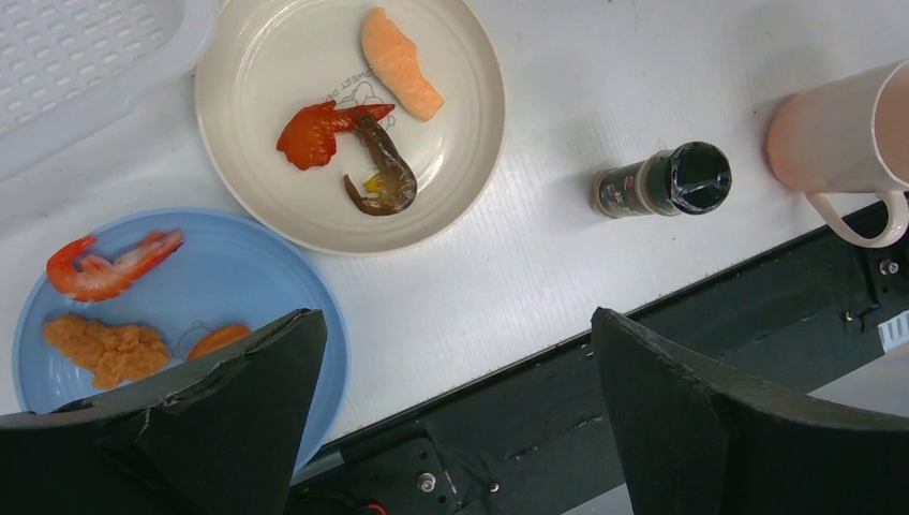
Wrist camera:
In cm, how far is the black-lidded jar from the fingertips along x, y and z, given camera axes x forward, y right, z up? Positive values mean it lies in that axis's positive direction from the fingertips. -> (10.7, 12.1, 6.2)
